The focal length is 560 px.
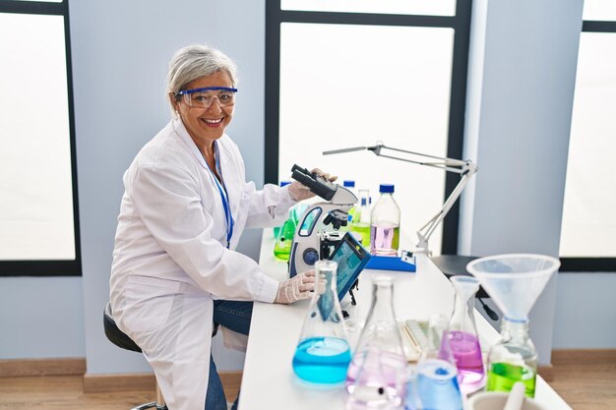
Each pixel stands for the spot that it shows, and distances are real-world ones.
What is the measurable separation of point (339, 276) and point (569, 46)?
1.75m

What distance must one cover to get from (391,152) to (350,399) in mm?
1840

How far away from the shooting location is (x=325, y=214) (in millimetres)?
1768

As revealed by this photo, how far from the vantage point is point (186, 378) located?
5.25 feet

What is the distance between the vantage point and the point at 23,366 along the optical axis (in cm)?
267

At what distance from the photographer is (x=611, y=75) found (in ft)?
8.97

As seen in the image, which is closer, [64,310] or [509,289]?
[509,289]

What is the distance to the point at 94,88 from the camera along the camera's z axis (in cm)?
236

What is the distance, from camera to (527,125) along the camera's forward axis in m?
2.55

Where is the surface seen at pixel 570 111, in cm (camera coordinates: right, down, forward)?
(121, -43, 256)

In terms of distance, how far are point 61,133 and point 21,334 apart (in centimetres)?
99

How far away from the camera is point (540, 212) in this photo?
2627 mm

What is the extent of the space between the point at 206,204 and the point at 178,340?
42 centimetres

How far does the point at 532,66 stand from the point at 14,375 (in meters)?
2.83

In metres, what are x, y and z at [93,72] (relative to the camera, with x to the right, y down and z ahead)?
(-0.90, -0.56, 2.35)

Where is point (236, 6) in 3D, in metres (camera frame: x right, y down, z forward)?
(-0.30, -0.84, 2.36)

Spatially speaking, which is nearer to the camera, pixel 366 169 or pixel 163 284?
pixel 163 284

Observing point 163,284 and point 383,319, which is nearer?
point 383,319

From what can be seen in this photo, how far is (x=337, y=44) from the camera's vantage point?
8.53ft

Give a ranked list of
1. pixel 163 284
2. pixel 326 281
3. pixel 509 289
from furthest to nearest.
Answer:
1. pixel 163 284
2. pixel 326 281
3. pixel 509 289

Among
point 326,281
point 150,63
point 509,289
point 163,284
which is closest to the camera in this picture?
point 509,289

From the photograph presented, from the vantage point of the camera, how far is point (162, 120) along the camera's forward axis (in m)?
2.42

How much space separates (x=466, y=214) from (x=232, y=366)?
1327mm
